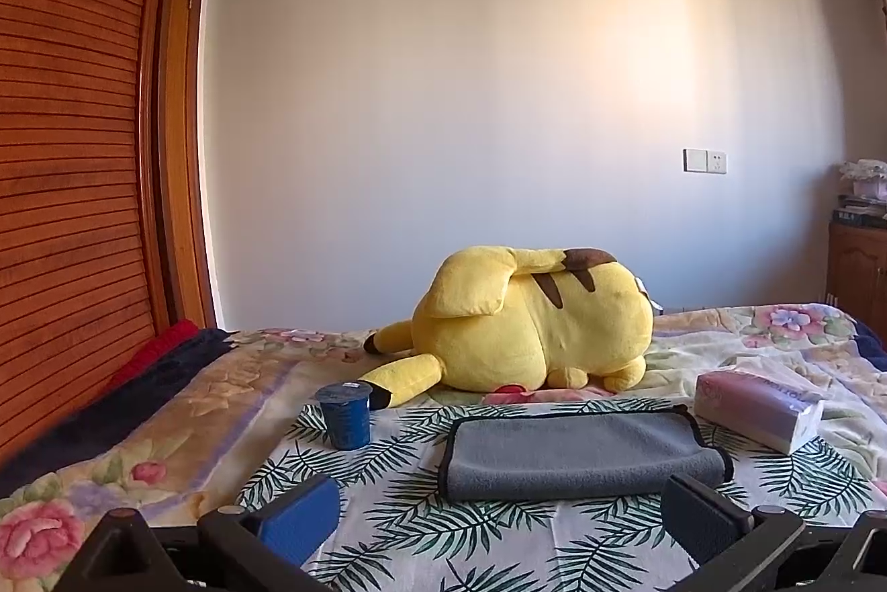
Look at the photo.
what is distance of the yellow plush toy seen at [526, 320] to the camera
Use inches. The depth is 30.3 inches.
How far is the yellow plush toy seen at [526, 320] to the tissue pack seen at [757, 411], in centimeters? Just about 37.2 centimeters.
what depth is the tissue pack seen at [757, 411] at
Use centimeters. That's 54.6 centimeters.
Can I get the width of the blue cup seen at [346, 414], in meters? About 0.058 meters.
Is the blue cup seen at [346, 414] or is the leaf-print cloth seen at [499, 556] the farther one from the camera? The blue cup is more distant.
